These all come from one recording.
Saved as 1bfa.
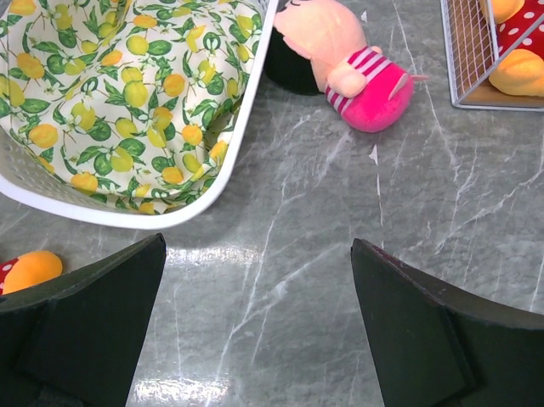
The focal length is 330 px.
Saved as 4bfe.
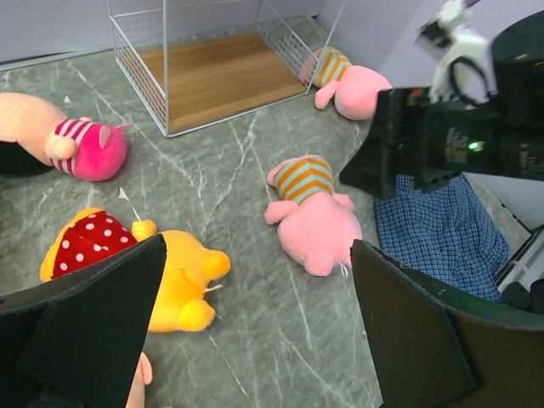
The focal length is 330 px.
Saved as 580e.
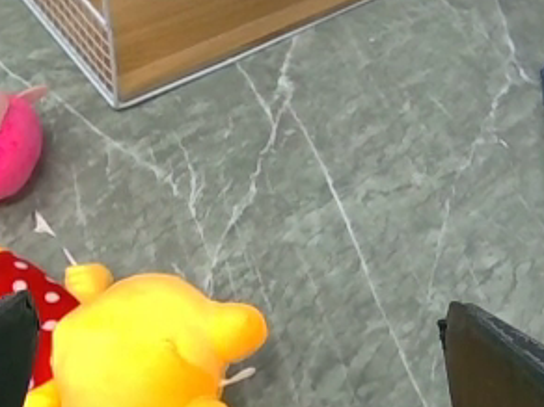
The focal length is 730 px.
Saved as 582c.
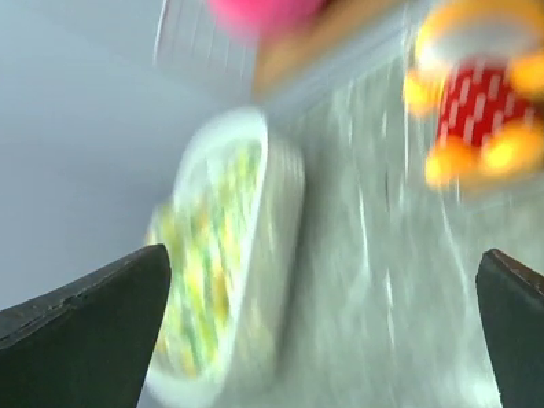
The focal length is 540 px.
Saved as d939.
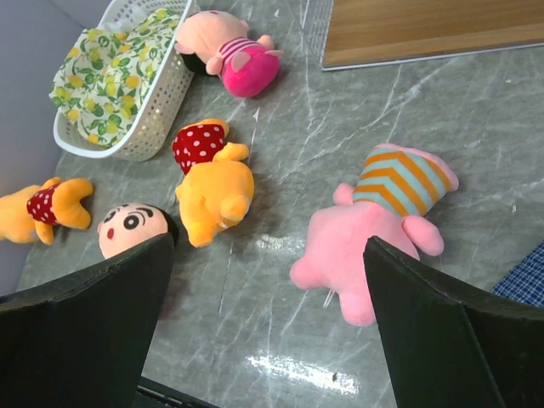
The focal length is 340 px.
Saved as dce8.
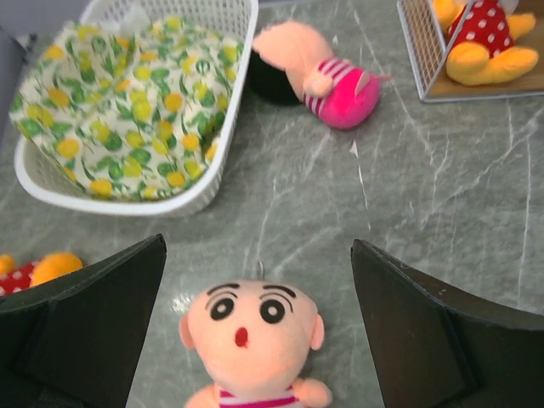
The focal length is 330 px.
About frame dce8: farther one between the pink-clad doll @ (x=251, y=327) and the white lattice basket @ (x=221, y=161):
white lattice basket
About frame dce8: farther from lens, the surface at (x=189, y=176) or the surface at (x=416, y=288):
surface at (x=189, y=176)
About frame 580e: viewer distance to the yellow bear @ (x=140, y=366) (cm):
36.4
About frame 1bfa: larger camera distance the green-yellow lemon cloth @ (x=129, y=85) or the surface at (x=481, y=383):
green-yellow lemon cloth @ (x=129, y=85)
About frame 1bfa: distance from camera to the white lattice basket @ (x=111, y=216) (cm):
28.1
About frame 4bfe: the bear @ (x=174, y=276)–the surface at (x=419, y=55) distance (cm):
67.9
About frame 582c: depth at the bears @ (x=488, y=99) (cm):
41.4
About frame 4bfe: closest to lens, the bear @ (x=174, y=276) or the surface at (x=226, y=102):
bear @ (x=174, y=276)
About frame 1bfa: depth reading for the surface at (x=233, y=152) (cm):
29.6
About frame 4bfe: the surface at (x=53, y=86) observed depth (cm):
52.4
